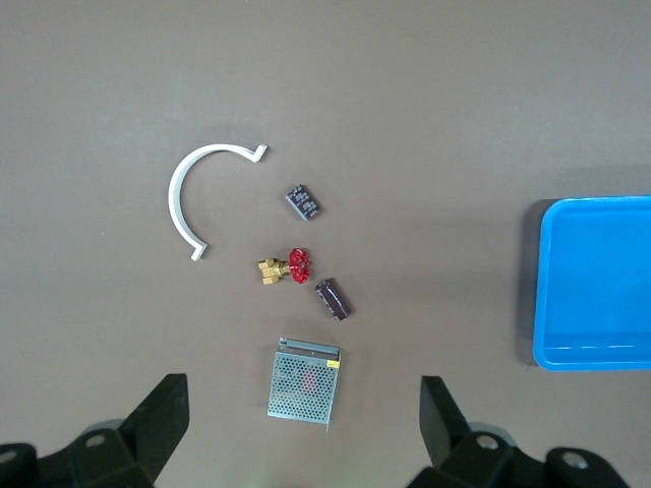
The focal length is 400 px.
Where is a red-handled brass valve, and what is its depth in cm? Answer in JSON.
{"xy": [272, 268], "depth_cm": 58.7}
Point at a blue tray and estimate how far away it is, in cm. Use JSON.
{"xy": [593, 304], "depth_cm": 60.7}
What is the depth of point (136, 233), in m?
0.61
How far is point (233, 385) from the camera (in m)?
0.65
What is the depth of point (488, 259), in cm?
60.1
